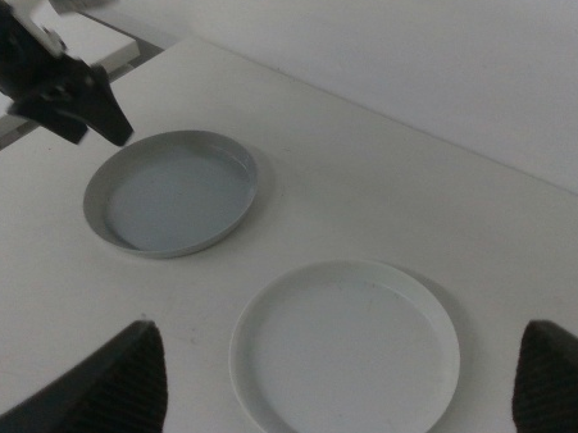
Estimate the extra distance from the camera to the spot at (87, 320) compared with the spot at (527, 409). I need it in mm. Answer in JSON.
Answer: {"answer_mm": 432}
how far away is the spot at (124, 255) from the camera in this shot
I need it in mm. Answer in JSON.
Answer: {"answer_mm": 592}
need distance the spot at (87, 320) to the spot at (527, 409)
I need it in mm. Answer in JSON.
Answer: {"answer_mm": 494}
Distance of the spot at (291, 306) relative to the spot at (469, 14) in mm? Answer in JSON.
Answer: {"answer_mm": 324}
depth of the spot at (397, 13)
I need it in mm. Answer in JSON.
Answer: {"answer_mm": 601}
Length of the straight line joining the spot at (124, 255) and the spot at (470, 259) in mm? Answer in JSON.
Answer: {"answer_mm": 341}
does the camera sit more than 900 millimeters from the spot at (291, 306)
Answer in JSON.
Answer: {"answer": false}
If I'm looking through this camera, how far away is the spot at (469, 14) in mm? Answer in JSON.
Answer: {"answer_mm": 547}
